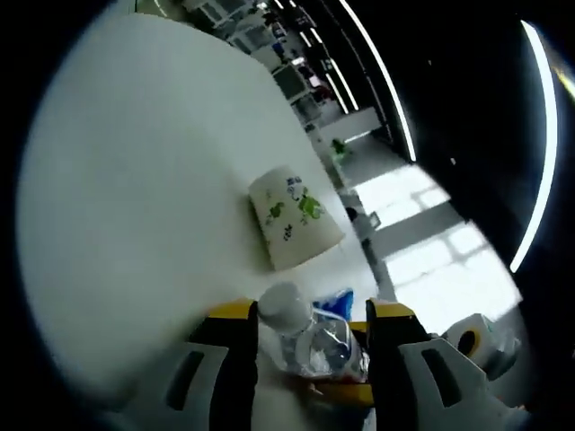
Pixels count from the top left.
closer to camera: the surface at [374, 109] or the surface at [314, 139]? Tell me briefly.

Closer: the surface at [314, 139]

Please report the distance between the lens and the surface at [333, 376]. Answer in a sentence.

It's 0.11 metres away.

Estimate, in the real 3D scene, the distance from the surface at [395, 250] to the surface at [401, 141]. Answer in a sentence.

That's roughly 3.63 metres.

What distance separates the surface at [401, 141] from the camera? Answer in a sentence.

That's 4.76 metres.

Please report the distance between the lens and the surface at [395, 250]. Tell me briefly.

Roughly 2.90 metres.

The surface at [328, 118] or the surface at [207, 244]: which one is farther away from the camera? Answer in a sentence.

The surface at [328, 118] is further away.

